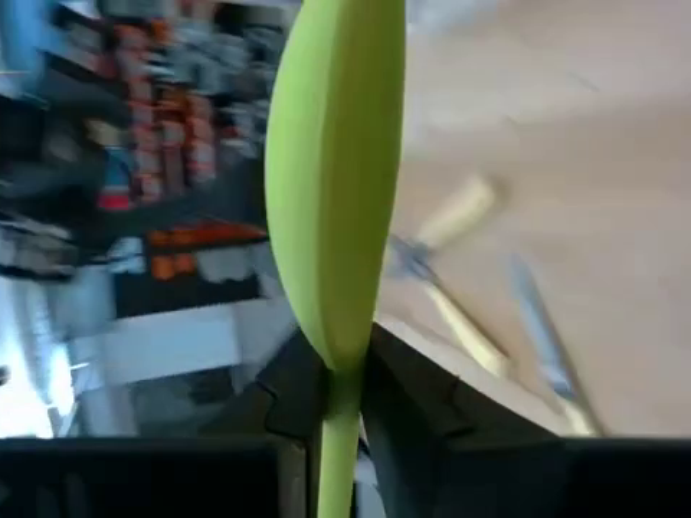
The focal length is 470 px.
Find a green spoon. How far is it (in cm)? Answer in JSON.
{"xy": [339, 91], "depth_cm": 6.7}
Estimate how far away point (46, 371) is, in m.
4.402
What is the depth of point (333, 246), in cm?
7.5
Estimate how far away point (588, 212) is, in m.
0.275
